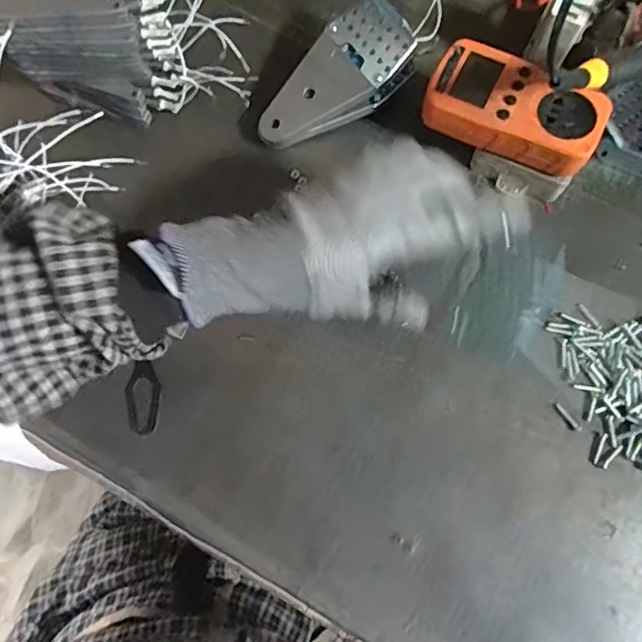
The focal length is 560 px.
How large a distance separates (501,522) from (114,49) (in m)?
0.441

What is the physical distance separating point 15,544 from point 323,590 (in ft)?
3.645

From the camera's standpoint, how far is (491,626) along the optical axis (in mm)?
382

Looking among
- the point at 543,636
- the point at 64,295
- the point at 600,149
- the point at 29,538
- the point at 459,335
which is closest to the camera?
the point at 64,295

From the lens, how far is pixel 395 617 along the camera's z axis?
1.254 feet

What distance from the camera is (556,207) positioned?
0.462 meters

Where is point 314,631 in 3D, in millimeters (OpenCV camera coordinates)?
(-5, 241, 444)

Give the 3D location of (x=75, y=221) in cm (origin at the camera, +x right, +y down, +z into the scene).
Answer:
(-13.9, -5.6, 31.0)

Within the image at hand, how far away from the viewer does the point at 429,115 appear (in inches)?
16.54

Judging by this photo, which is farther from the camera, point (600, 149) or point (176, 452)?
point (600, 149)

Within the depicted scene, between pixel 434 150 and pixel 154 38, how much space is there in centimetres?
24.9

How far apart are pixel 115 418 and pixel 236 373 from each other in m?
0.094

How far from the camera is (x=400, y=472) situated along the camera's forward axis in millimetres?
408

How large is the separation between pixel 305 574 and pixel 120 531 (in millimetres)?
252

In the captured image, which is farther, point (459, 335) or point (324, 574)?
point (324, 574)

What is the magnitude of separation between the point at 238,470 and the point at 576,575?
24.6cm

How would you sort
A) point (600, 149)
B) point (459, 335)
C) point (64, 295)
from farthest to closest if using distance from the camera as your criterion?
point (600, 149)
point (459, 335)
point (64, 295)

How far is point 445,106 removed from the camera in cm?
41.0

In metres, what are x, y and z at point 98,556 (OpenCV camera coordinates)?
(-0.214, 0.226, 0.540)

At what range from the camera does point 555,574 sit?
39.3 cm

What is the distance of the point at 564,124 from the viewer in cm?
40.1

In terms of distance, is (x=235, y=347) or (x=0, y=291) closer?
(x=0, y=291)

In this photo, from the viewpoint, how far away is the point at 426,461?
0.409m
